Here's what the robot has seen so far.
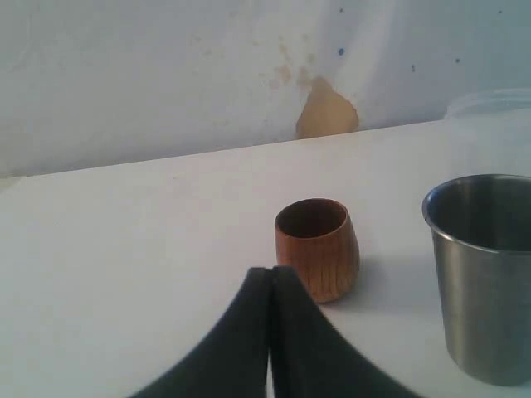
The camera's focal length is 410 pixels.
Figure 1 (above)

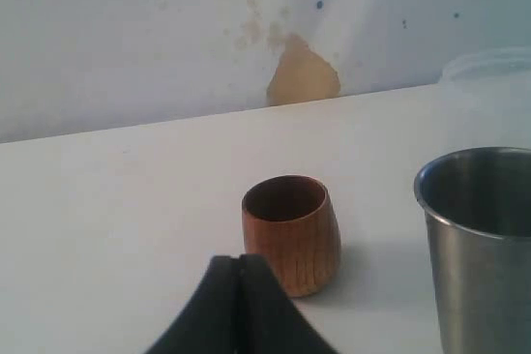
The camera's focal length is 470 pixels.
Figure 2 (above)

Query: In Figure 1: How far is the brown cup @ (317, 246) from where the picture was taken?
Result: approx. 32.2cm
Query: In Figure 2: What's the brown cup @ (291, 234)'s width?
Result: approx. 6.9cm
